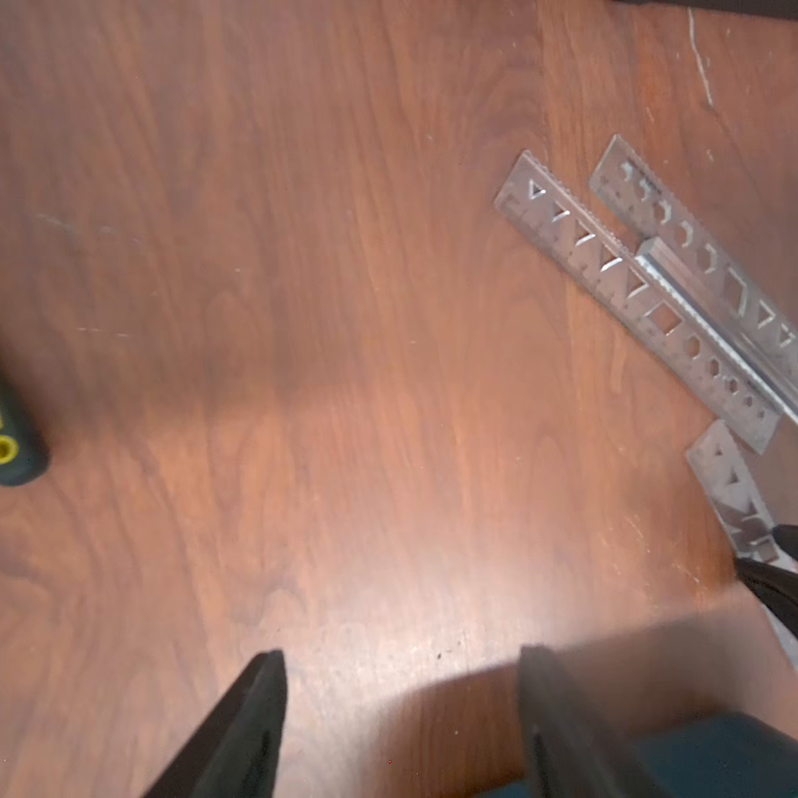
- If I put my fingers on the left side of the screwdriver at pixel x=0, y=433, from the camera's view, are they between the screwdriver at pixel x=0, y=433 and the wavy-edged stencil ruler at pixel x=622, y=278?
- No
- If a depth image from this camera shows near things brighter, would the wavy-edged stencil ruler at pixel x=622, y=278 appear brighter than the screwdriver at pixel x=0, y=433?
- No
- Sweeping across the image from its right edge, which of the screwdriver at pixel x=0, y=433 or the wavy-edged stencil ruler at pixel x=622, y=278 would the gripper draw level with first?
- The wavy-edged stencil ruler
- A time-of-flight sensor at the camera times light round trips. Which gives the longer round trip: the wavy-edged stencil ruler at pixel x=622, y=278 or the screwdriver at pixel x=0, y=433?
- The wavy-edged stencil ruler
